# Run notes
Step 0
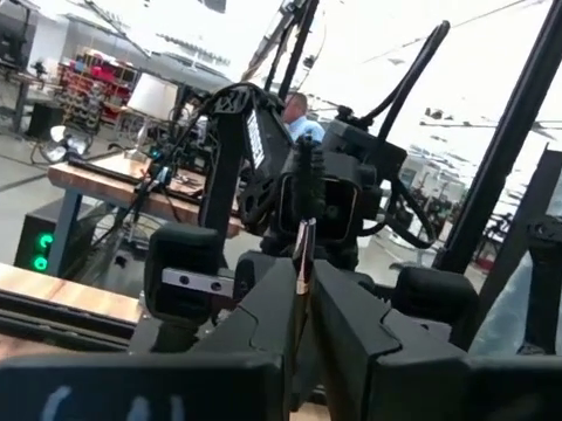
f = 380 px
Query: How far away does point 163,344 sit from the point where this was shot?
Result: Close to 20.6 inches.
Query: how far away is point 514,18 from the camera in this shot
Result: It's roughly 147.3 inches from the lens.
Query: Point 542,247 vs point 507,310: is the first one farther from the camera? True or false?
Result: False.
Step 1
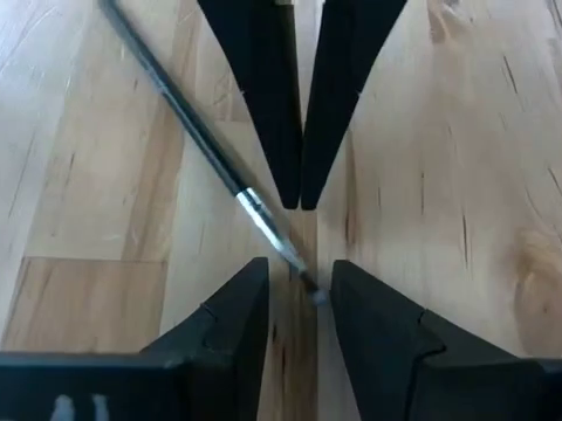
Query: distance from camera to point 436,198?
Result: About 4.8 inches from the camera.
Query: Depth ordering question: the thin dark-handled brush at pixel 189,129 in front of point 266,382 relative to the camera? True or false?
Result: False.
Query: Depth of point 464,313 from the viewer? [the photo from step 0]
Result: The camera is 8.1 inches from point 464,313.
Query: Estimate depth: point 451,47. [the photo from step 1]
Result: Somewhere near 5.6 inches.
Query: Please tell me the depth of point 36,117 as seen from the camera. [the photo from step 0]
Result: Depth: 187.5 inches.
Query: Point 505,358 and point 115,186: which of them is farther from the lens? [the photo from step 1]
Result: My answer is point 115,186.
